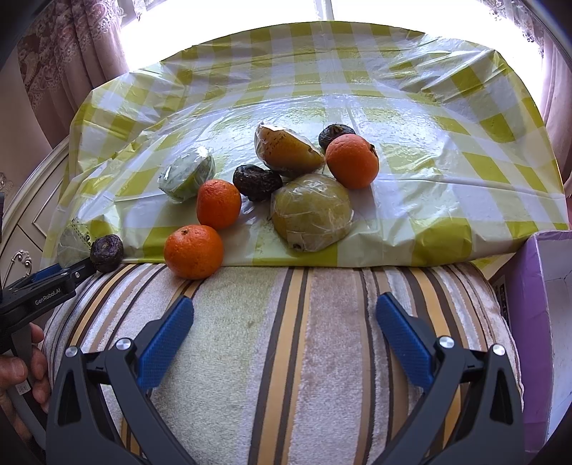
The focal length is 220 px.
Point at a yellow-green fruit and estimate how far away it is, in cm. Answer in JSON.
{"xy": [312, 214], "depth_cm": 13.5}
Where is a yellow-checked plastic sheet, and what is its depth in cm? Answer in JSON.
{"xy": [467, 181], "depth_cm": 16.0}
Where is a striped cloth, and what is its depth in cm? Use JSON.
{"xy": [285, 370], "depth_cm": 8.1}
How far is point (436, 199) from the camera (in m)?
0.15
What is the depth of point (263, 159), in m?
0.16
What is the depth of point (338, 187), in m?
0.15
